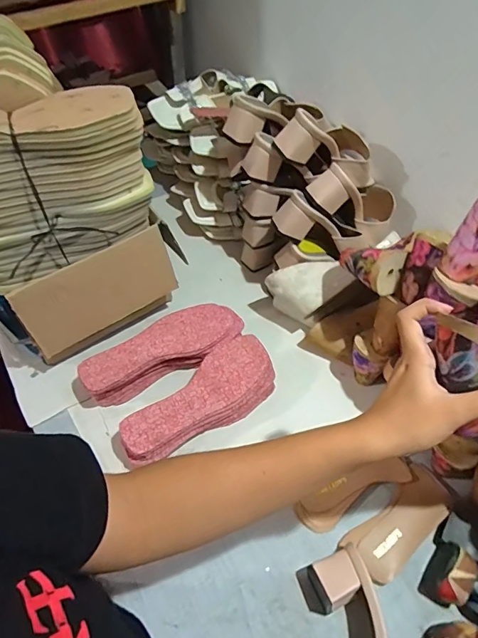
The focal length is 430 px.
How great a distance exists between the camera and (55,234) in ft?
1.850

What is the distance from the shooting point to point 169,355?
2.126 ft

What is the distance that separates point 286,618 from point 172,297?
20.09 inches

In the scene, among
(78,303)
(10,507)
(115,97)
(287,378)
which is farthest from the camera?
(287,378)

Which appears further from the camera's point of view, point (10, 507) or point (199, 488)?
point (199, 488)

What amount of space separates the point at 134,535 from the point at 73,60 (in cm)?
114.8

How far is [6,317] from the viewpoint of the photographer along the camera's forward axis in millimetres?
594

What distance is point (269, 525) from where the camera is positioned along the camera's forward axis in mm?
557

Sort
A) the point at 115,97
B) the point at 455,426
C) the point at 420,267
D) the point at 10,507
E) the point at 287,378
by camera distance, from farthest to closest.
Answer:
the point at 287,378
the point at 420,267
the point at 115,97
the point at 455,426
the point at 10,507

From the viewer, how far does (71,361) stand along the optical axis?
2.286 feet

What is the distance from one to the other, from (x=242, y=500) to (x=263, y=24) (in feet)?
3.173

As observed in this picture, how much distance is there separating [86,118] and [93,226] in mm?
148

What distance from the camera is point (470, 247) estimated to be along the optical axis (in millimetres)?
438

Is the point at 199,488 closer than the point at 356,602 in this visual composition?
Yes

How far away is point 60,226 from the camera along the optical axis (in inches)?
21.95

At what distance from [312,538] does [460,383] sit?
1.107ft

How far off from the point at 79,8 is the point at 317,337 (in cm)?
75.6

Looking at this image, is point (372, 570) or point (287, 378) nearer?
point (372, 570)

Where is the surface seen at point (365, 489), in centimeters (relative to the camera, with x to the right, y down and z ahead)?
(17.4, 23.5, 58.7)

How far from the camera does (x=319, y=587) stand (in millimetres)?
492

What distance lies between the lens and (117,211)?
22.92 inches

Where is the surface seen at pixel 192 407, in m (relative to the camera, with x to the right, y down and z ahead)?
(-0.065, 0.124, 0.594)

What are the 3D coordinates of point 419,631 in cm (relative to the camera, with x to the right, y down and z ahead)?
(21.3, 36.8, 50.2)
